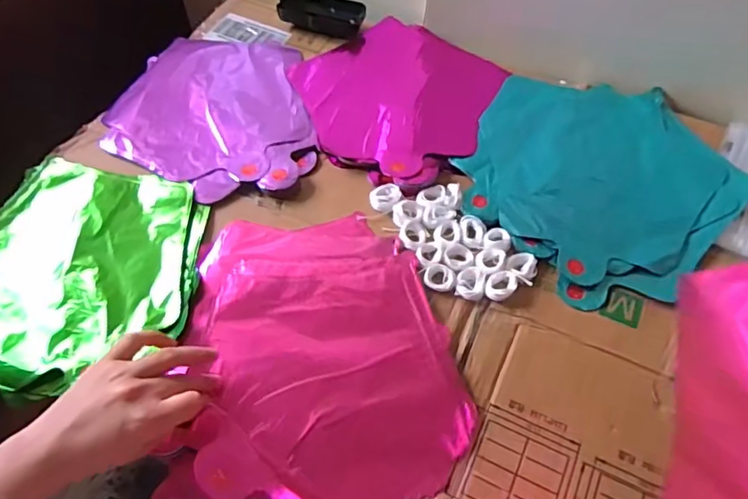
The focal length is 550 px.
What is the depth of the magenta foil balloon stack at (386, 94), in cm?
62.7
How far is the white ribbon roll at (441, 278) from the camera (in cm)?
49.5
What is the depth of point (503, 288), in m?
0.485
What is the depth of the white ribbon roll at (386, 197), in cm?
54.9
